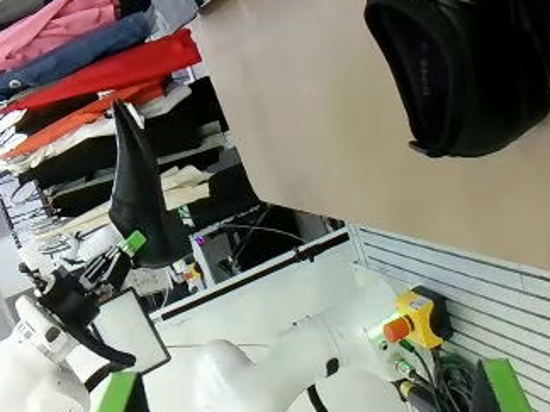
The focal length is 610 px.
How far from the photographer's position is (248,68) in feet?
3.18

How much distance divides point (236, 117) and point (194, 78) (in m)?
1.26

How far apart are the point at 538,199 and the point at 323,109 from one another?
0.37 m

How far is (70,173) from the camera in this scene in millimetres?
2075

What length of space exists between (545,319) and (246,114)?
61.1 cm

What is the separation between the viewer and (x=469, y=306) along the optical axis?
91.2 centimetres

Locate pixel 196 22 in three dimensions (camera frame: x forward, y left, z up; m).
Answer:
(1.133, 0.152, 0.348)

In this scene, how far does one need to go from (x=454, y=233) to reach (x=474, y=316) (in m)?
0.35

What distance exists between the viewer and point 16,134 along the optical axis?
2063mm

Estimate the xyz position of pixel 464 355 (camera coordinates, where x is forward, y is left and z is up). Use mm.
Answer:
(984, -317, -252)

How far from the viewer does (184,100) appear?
2243 mm

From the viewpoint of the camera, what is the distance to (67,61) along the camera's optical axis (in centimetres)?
199.1

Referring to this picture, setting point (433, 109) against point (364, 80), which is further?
point (364, 80)

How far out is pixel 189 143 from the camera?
223.6cm

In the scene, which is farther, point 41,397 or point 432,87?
point 41,397

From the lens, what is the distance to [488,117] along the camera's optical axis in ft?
1.26

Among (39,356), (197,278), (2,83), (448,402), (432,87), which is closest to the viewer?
(432,87)

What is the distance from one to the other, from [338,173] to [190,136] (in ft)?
4.92

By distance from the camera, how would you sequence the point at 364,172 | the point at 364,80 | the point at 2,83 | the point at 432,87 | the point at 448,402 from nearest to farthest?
the point at 432,87 → the point at 364,80 → the point at 364,172 → the point at 448,402 → the point at 2,83

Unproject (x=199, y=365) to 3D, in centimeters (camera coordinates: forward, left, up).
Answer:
(109.9, 13.9, -29.1)

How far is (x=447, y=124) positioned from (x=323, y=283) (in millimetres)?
1085

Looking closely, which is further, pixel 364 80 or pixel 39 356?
pixel 39 356

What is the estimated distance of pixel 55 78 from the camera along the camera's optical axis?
6.552 ft
